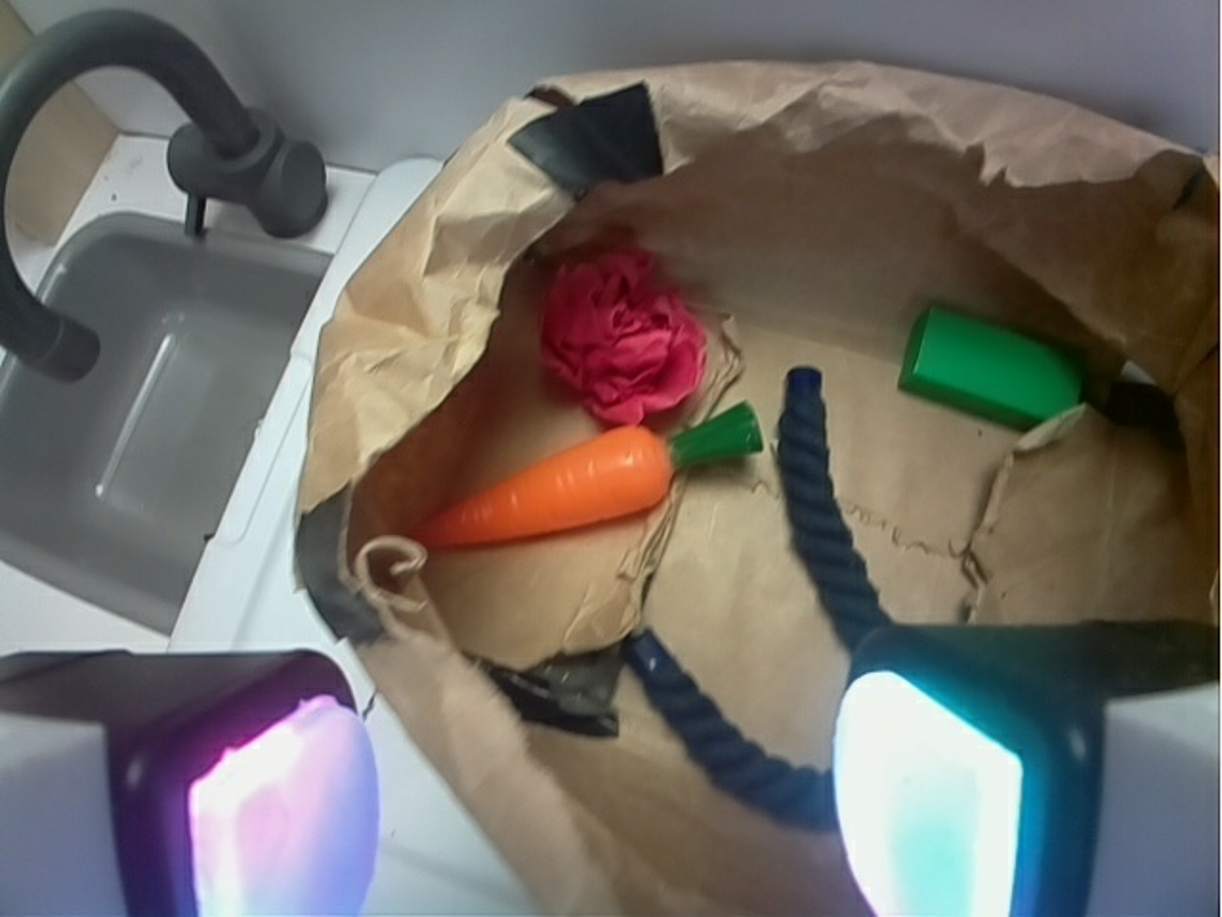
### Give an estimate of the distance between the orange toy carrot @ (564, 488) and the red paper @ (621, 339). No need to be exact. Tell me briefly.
Straight line: 52 millimeters.

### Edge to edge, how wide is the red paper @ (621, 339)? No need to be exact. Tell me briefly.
Approximately 53 millimeters.

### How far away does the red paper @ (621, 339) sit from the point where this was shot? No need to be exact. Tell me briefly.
202 millimeters, roughly.

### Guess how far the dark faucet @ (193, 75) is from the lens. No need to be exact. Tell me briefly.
Maybe 225 millimeters.

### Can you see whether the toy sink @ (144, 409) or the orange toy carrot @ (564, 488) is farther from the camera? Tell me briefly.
The toy sink, I'd say.

